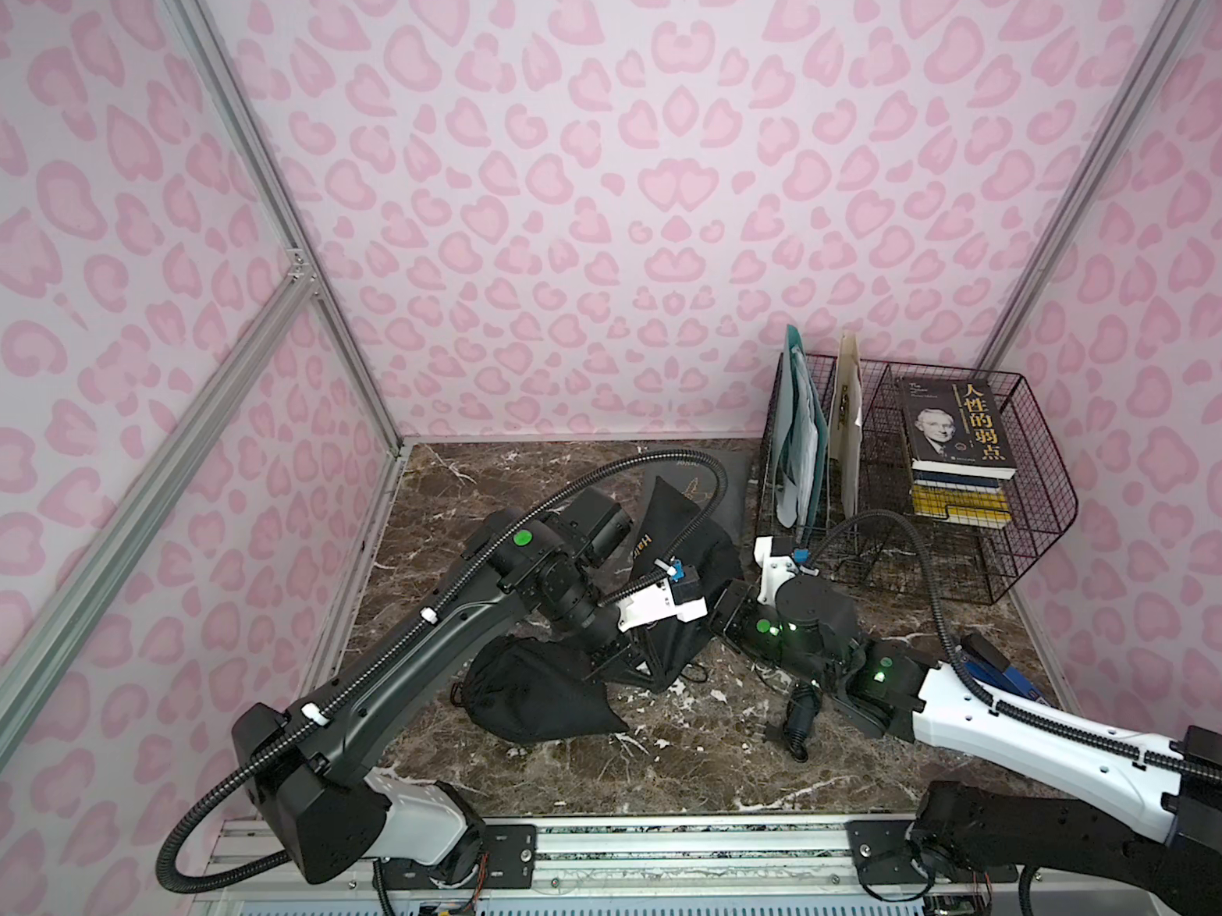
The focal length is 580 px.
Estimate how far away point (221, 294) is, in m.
0.789
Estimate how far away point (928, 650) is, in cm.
93.7
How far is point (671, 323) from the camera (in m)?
1.074
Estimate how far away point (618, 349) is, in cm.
111.2
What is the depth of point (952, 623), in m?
0.962
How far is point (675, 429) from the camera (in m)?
1.270
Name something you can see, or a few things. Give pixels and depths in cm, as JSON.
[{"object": "dark green hair dryer", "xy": [804, 700], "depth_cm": 84.8}, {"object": "black portrait book", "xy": [954, 424], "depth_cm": 94.1}, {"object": "yellow striped book", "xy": [975, 498], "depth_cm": 97.5}, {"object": "black wire file rack", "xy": [911, 457], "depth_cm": 89.3}, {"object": "green file folder", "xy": [804, 480], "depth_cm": 92.0}]
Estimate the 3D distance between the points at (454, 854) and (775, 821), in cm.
41.5
